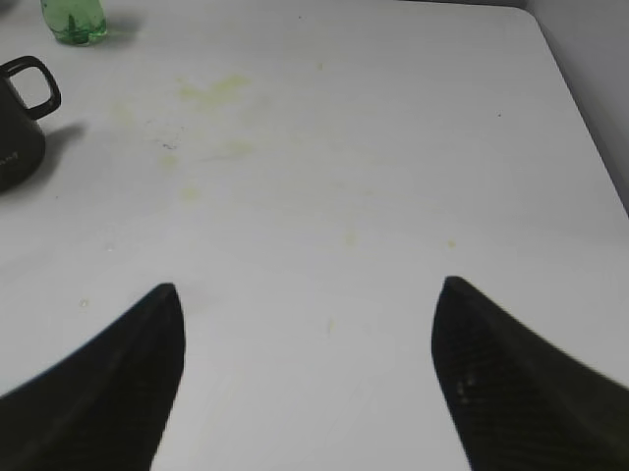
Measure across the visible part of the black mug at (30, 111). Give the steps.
Real span ≈ 9.6 cm
Endpoints: (30, 56), (30, 175)
Apparent span = 175 − 56 = 119 px
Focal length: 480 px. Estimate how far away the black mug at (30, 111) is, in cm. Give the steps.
Distance from the camera = focal length × real span / apparent span = 480 × 9.6 / 119 = 38.7 cm
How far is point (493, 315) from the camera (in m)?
0.099
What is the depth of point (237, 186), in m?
0.413
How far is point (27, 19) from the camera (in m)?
0.564
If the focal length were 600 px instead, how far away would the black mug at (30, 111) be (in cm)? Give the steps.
Distance from the camera = focal length × real span / apparent span = 600 × 9.6 / 119 = 48.4 cm
